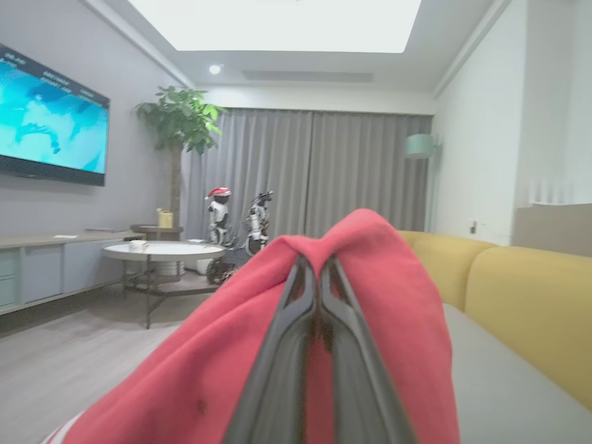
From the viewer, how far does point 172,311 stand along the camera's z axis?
215.7 cm

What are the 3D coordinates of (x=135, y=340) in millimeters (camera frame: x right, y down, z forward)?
(-882, 651, 1665)

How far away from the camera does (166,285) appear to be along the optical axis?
2762mm

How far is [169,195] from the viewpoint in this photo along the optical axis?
3.452 meters

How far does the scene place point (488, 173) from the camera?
201.0 cm

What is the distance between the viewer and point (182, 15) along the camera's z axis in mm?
2669

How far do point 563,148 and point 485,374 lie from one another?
1594 mm

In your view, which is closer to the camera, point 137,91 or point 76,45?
point 76,45

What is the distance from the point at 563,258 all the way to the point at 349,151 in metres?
2.950

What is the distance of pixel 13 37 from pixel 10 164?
2.515 feet

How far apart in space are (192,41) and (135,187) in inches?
59.78

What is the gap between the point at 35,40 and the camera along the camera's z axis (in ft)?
6.440

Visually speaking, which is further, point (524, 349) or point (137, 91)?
point (137, 91)

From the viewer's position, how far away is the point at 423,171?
355.8cm

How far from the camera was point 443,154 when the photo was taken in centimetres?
303.6

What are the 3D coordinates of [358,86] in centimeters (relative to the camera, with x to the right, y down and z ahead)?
(75.5, -162.8, 364.4)

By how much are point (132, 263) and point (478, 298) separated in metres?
2.554

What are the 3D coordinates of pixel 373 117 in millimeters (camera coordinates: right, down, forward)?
(946, -1275, 3679)

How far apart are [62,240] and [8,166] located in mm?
532

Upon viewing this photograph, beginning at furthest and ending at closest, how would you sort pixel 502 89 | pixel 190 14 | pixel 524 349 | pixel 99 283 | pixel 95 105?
pixel 190 14 > pixel 95 105 > pixel 99 283 > pixel 502 89 > pixel 524 349

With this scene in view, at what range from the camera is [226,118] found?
12.961 ft

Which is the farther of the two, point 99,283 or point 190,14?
point 190,14

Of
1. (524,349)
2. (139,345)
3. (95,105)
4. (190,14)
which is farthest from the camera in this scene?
(190,14)
